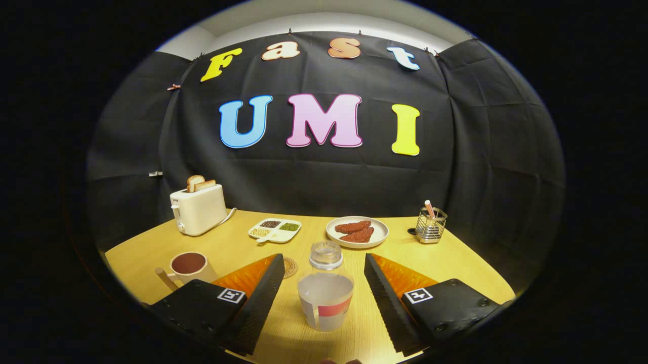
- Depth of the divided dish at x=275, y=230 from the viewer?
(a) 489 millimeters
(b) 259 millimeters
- a
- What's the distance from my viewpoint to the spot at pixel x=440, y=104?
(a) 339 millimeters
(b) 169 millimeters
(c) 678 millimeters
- c
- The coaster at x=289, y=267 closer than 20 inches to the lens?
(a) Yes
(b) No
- a
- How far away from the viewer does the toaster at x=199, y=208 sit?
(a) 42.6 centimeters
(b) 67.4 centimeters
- a
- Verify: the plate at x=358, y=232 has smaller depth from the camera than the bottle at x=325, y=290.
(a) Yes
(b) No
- b
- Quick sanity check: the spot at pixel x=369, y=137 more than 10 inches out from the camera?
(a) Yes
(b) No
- a
